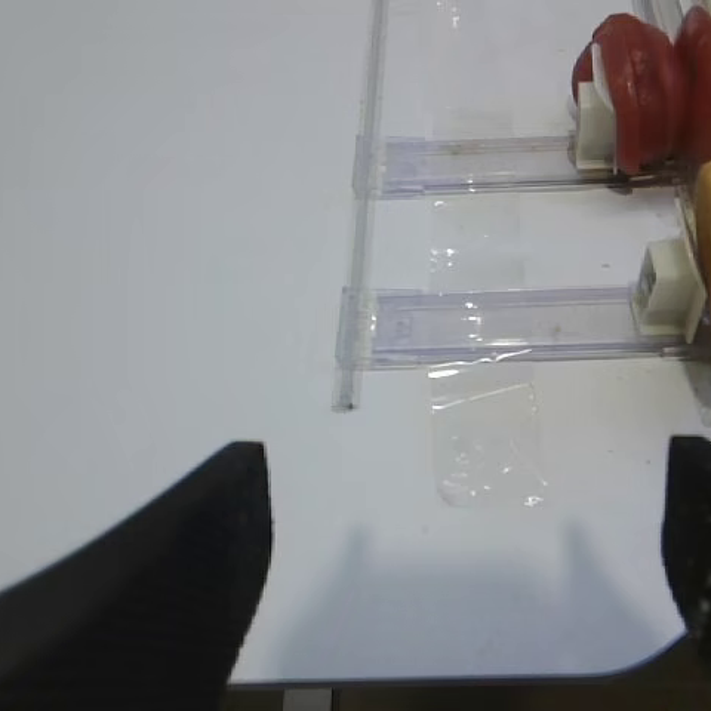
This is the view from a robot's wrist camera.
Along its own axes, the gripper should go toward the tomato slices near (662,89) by 0.091 metres to the right and 0.047 metres up.
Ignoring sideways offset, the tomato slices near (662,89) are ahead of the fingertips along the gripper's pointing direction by 0.239 metres.
